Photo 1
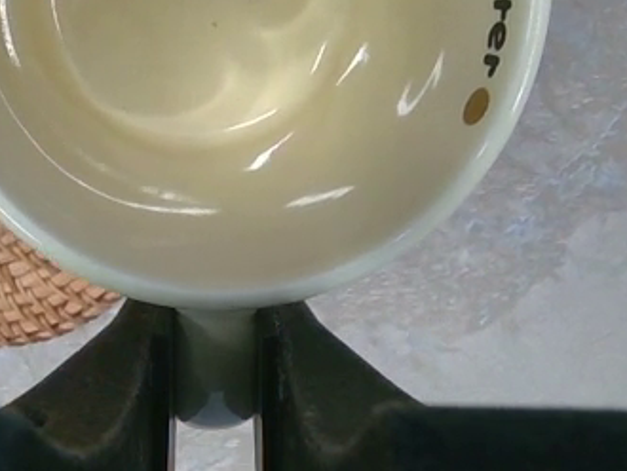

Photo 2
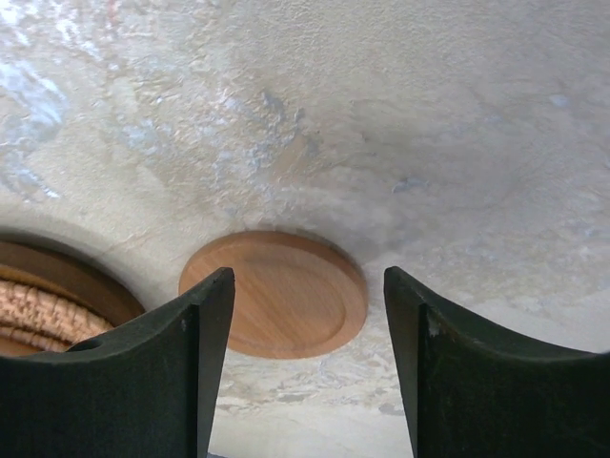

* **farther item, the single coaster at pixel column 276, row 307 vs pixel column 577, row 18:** the single coaster at pixel column 276, row 307
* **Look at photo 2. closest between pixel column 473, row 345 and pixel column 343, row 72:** pixel column 473, row 345
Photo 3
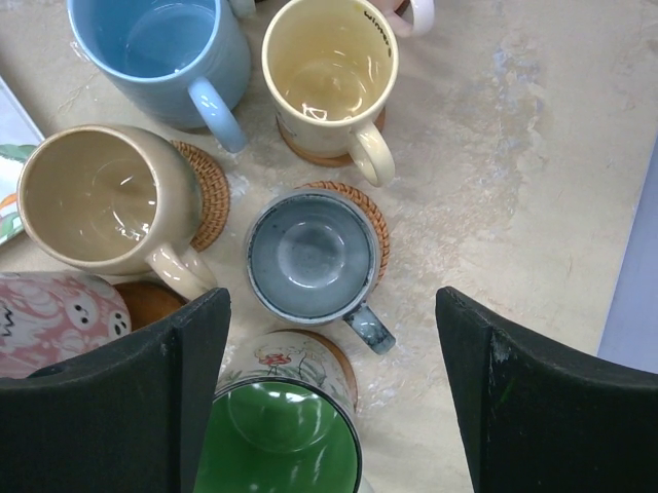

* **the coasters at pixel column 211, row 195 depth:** 0.329 metres
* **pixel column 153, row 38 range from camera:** 0.313 metres
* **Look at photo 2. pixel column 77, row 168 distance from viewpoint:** 0.140 metres
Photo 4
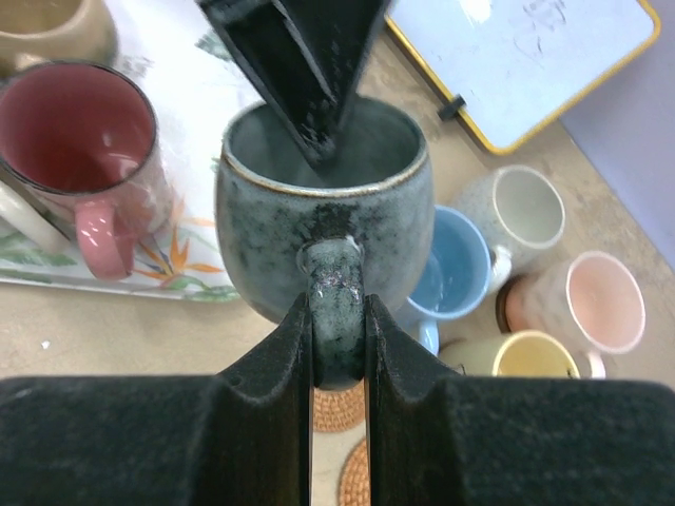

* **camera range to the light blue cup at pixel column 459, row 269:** 0.369 metres
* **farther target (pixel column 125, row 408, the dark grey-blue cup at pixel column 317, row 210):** the dark grey-blue cup at pixel column 317, row 210
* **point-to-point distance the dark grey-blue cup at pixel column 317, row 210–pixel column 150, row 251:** 0.261 metres
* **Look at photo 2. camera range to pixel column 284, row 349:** 0.194 metres
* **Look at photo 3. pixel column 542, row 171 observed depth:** 0.350 metres
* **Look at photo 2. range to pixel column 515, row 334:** 0.082 metres
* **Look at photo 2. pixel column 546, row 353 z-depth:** 0.064 metres
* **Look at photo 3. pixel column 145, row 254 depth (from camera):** 0.247 metres
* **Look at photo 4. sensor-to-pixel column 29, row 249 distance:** 0.316 metres
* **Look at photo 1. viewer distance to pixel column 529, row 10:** 0.098 metres
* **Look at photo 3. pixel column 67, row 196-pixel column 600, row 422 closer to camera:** pixel column 600, row 422
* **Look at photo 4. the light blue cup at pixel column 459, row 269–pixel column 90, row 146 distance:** 0.319 metres
